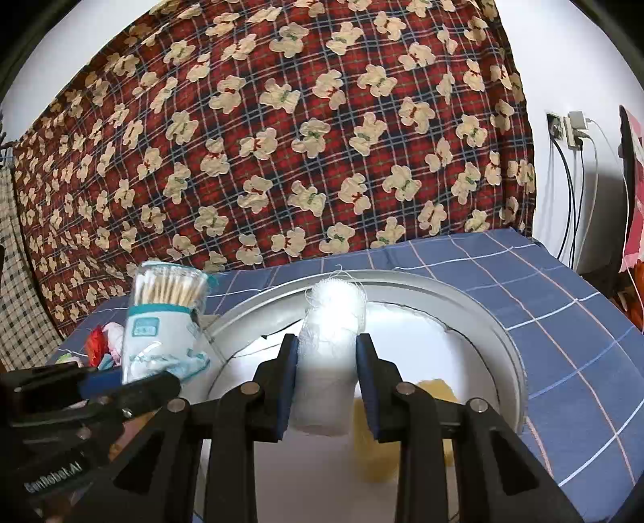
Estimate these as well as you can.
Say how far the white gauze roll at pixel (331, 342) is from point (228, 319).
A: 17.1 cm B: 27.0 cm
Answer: A
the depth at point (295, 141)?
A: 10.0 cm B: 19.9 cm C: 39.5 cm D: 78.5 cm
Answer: C
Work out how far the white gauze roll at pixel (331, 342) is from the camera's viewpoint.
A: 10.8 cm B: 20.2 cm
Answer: A
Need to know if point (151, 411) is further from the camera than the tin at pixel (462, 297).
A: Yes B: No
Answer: B
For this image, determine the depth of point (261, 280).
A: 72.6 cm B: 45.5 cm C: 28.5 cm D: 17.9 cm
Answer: B
